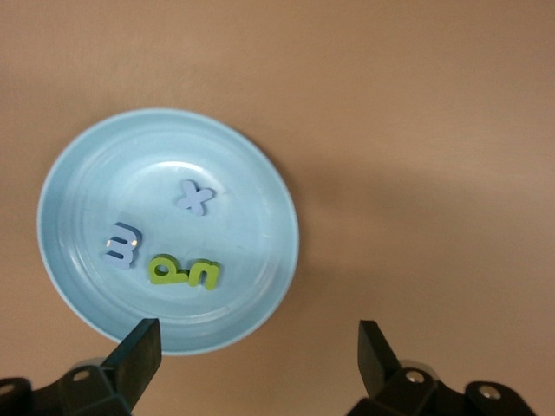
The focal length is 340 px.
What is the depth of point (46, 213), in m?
0.254
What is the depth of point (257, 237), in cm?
28.4
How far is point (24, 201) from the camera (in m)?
0.277
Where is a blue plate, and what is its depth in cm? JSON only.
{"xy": [124, 172], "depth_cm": 26.8}
